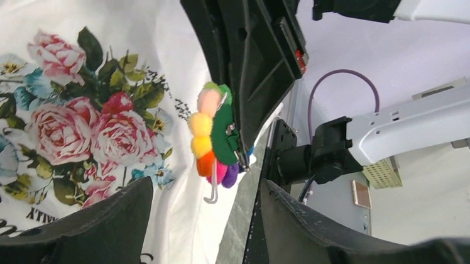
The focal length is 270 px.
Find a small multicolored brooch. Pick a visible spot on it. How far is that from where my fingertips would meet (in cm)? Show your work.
Where the fingertips would meet: pixel (205, 184), depth: about 14.9 cm
Small multicolored brooch: pixel (210, 122), depth: about 16.8 cm
Ahead = object depth - fingertip depth = 16.8 - 14.9 = 1.9 cm
Right of the fingertips: about 0.2 cm
Down from the fingertips: about -3.6 cm
Total distance = sqrt(ahead^2 + right^2 + down^2) = sqrt(1.9^2 + 0.2^2 + (-3.6)^2) = 4.1 cm
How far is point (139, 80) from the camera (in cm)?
33.0
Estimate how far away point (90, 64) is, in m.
0.289
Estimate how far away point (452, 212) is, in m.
1.532
